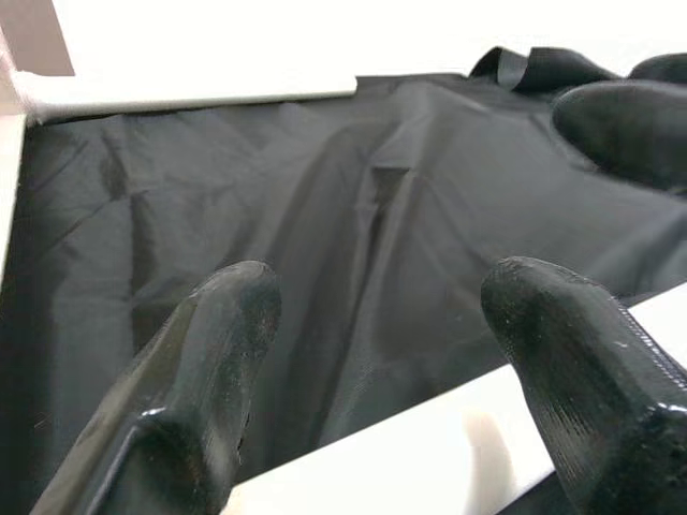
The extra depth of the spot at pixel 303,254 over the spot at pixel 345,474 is 12.5 centimeters.
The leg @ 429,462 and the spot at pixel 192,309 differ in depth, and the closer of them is the spot at pixel 192,309.
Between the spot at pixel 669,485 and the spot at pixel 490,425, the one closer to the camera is the spot at pixel 669,485.
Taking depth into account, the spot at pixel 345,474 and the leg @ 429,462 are 1.9 centimeters apart.
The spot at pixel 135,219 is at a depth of 24.2 centimeters.
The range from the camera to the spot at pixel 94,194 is 26.9 centimeters.
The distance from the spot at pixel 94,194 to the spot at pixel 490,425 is 26.3 centimeters.
